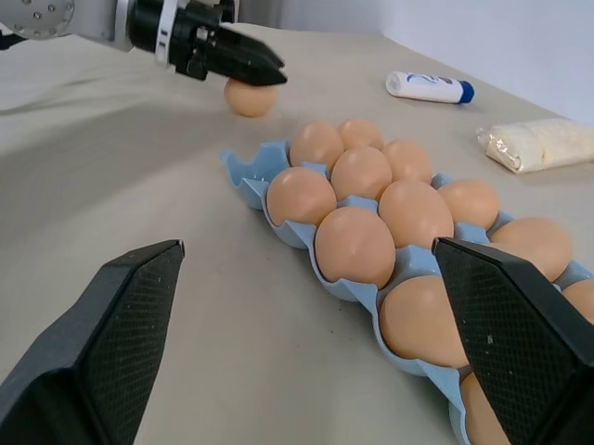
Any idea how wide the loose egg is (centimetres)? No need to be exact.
3 cm.
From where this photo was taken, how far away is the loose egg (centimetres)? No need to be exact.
36 cm.
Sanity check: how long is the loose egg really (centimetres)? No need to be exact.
5 cm.
